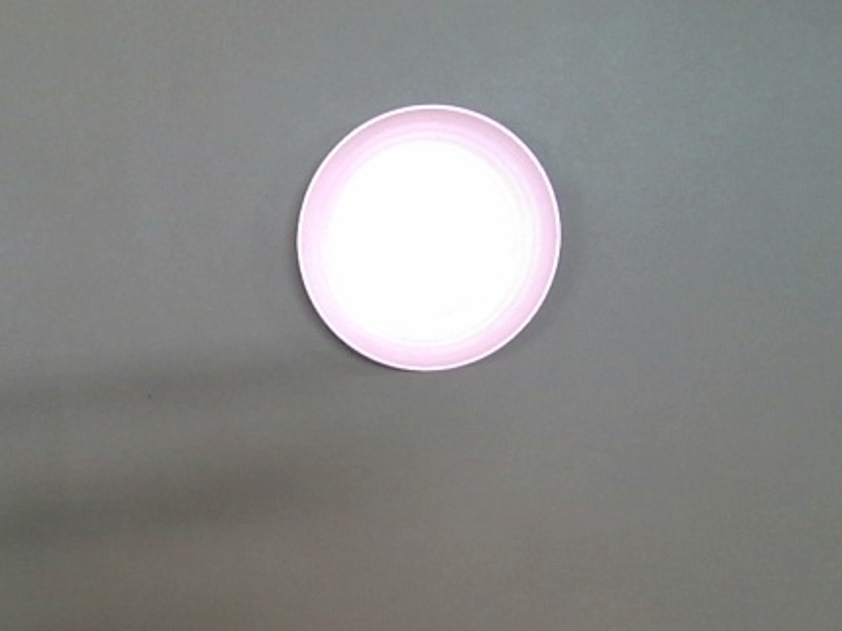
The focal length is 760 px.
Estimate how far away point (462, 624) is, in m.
0.650
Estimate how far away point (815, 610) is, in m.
0.635
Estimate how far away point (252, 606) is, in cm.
65.4
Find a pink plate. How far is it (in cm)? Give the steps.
Pixel: (431, 209)
Endpoints: (429, 106), (429, 369)
Size in the image = 369 - 106 = 263 px
Physical size: about 19.8 cm
Distance from the camera = focal length * physical size / size in the image = 760 * 19.8 / 263 = 57.2 cm
